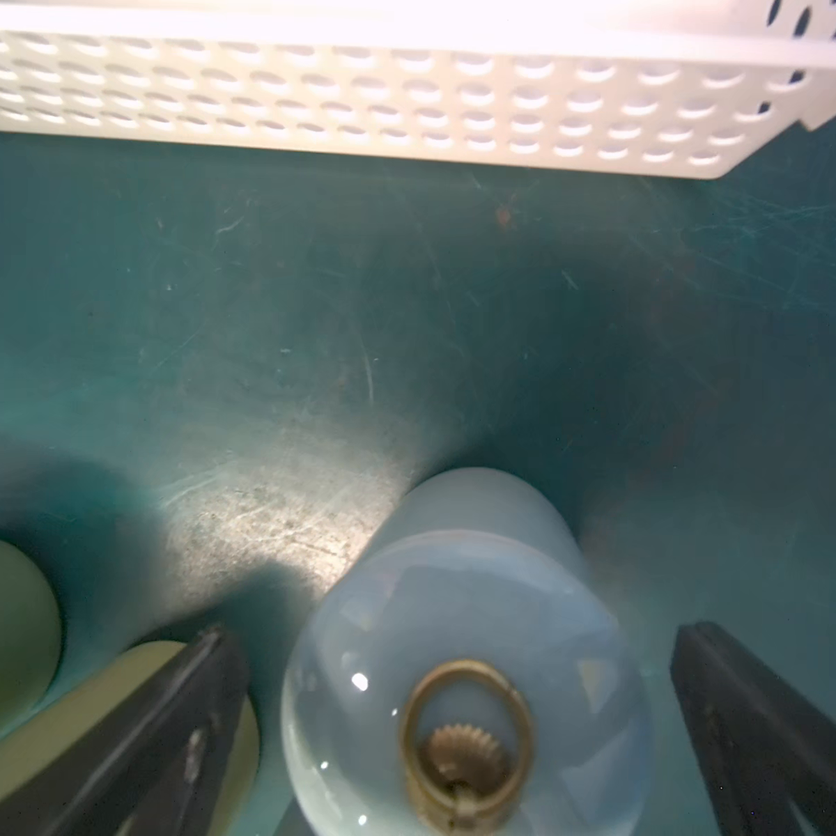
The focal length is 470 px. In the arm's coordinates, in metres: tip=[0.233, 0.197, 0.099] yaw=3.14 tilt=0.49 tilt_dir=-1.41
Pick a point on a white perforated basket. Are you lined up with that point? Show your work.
White perforated basket: pixel (633, 85)
Going straight down, the gripper lands at: (451, 668)
Offset right in the image ≈ 0.047 m
Offset up in the image ≈ 0.131 m
Image right, in the arm's axes = (cos(yaw), sin(yaw)) = (cos(3.14), sin(3.14)) = (-1.000, 0.002)
Image up, in the arm's axes = (-sin(yaw), cos(yaw)) = (-0.002, -1.000)
Move = offset right × image right + offset up × image up = 0.047 × (-1.000, 0.002) + 0.131 × (-0.002, -1.000) = (-0.047, -0.131) m
Target = tip + move = (0.233, 0.197) + (-0.047, -0.131) = (0.186, 0.066) m
Length of the move = √((-0.047)² + (-0.131)²) = 0.139 m
Lined up (within 0.02 m)? 0.139 ≥ 0.02, so no
